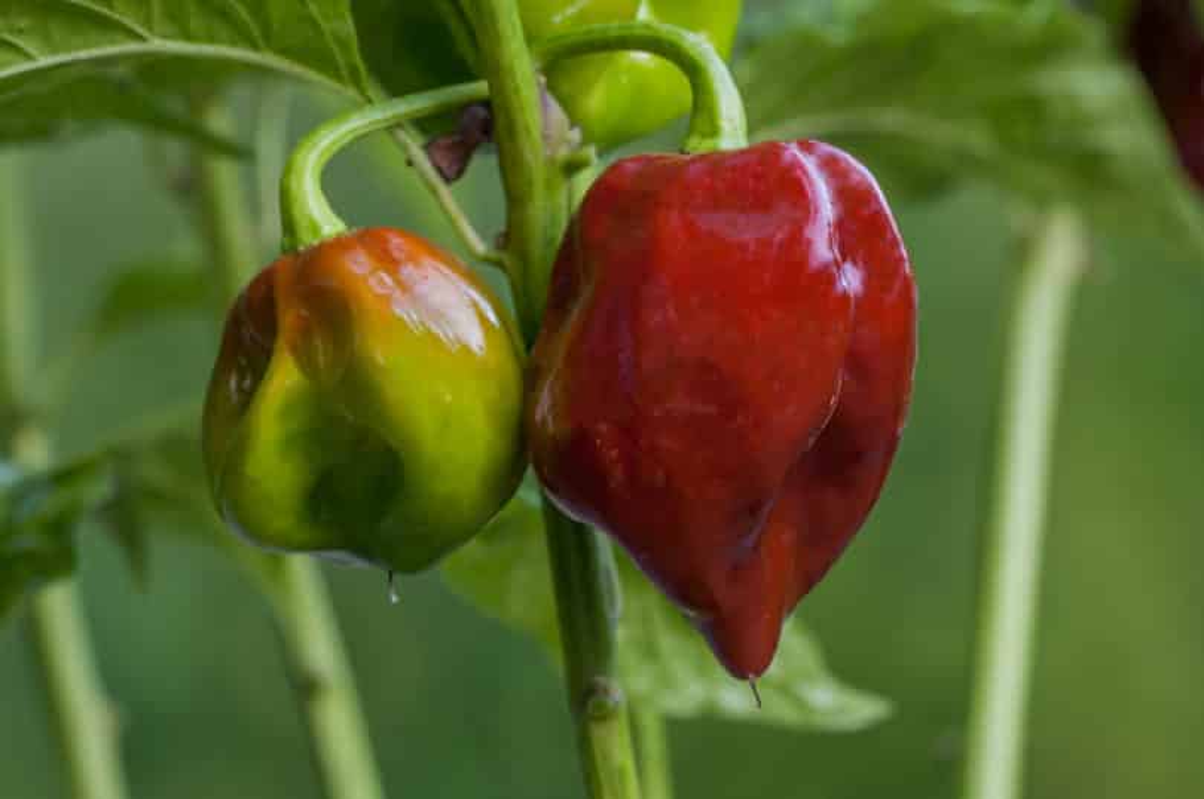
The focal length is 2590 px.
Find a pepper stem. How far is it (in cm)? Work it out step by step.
Pixel: (685, 57)
Edges: (583, 27), (746, 124)
Size in pixels = sqrt((746 - 583)^2 + (124 - 27)^2) = 190 px
Actual size ≈ 1.9 cm
Depth = focal length * actual size / size in pixels = 2590 * 1.9 / 190 = 25.9 cm
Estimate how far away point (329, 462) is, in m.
0.257
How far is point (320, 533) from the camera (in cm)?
26.1
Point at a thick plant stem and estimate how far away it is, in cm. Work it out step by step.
Pixel: (592, 654)
Edges: (550, 502), (613, 796)
Size in pixels = sqrt((613 - 550)^2 + (796 - 502)^2) = 301 px
Actual size ≈ 3.1 cm
Depth = focal length * actual size / size in pixels = 2590 * 3.1 / 301 = 26.7 cm
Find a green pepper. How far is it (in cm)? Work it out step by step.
Pixel: (363, 380)
Edges: (363, 109), (363, 559)
Size in pixels = 559 - 109 = 450 px
Actual size ≈ 4.4 cm
Depth = focal length * actual size / size in pixels = 2590 * 4.4 / 450 = 25.3 cm
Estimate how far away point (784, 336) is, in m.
0.242
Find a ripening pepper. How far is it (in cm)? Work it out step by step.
Pixel: (724, 373)
Edges: (720, 658), (742, 150)
Size in pixels = sqrt((742 - 720)^2 + (658 - 150)^2) = 508 px
Actual size ≈ 4.8 cm
Depth = focal length * actual size / size in pixels = 2590 * 4.8 / 508 = 24.5 cm
